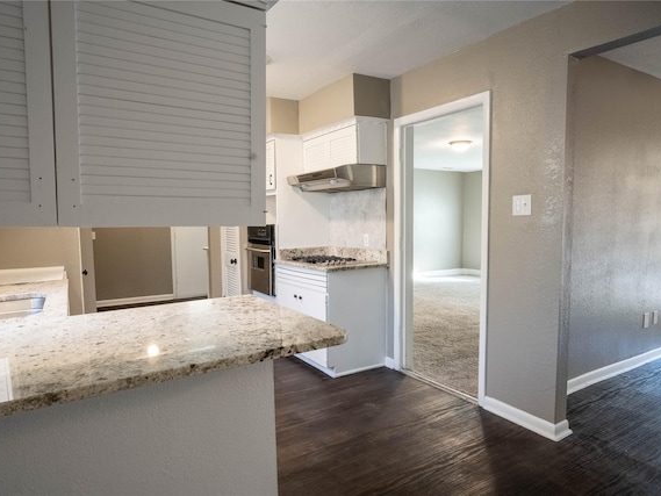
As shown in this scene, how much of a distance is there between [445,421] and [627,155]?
244 centimetres

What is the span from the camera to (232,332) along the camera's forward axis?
122 centimetres

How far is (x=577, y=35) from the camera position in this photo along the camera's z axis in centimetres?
216

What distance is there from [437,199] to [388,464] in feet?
24.4

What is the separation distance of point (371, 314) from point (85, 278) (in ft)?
8.90

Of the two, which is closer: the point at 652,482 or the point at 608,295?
the point at 652,482

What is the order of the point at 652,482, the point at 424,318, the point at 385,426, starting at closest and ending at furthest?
the point at 652,482
the point at 385,426
the point at 424,318

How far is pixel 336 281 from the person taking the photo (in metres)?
3.29

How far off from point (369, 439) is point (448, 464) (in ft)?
1.47

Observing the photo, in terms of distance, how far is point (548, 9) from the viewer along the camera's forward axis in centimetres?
225

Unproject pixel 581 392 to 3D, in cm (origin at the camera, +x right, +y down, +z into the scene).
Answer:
(180, 103, 300)

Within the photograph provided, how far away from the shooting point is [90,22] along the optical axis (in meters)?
1.01

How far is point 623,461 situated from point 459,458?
0.83 m

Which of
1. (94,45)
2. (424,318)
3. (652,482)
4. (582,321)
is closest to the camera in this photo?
(94,45)

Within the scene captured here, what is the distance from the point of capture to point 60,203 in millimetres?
1010

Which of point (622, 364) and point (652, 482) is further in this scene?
point (622, 364)

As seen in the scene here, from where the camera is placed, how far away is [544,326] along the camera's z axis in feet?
7.86

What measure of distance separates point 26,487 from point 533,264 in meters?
2.46

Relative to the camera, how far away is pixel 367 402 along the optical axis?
2862mm

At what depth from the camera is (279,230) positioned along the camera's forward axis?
3.89 m

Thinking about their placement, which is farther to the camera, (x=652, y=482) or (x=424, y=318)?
(x=424, y=318)

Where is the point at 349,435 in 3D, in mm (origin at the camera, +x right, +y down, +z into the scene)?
(108, 1098, 2419)

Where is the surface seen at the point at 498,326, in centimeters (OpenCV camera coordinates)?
(108, 51, 266)
